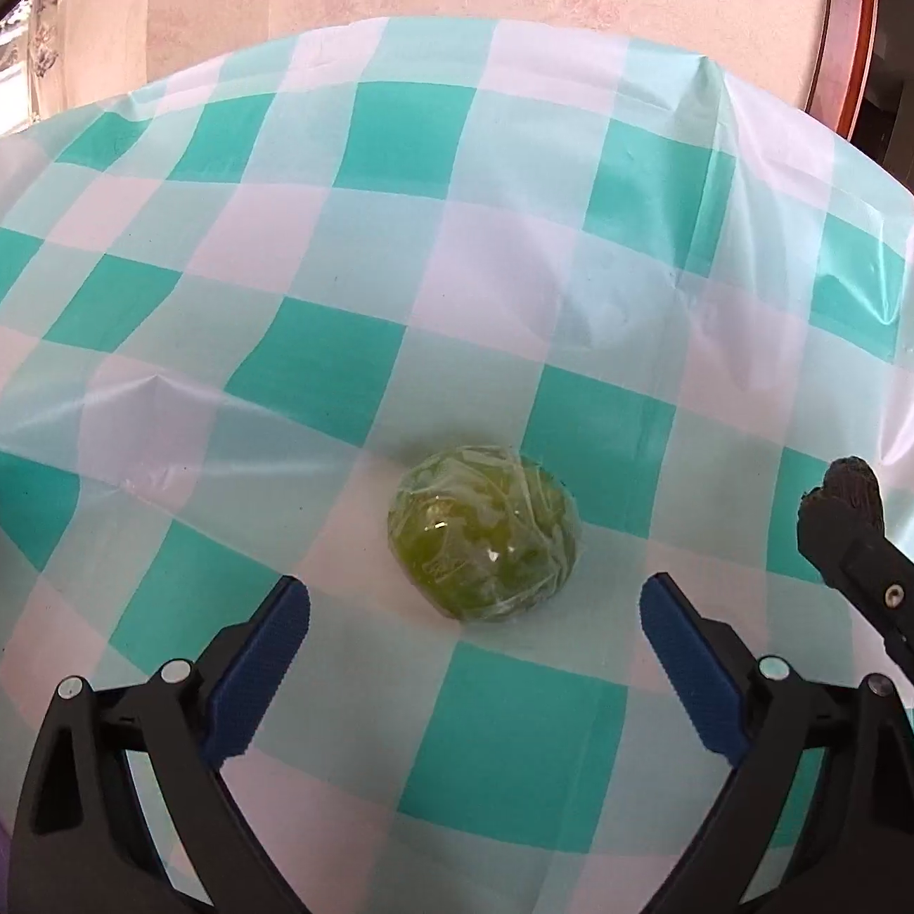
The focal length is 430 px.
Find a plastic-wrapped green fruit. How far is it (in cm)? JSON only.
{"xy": [484, 528], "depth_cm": 11.5}
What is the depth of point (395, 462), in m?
0.157
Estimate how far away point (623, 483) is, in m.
0.161
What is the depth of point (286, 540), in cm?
13.7
